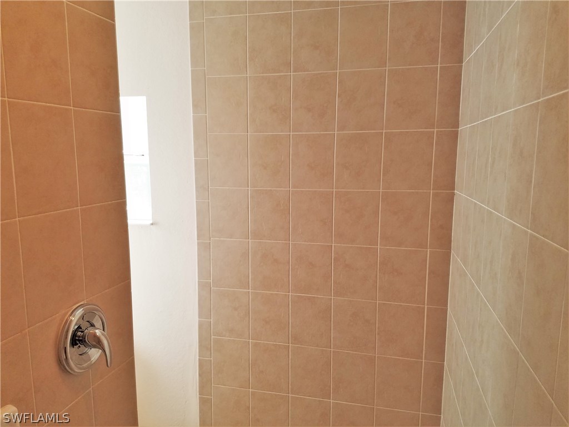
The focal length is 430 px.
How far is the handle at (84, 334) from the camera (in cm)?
112.9
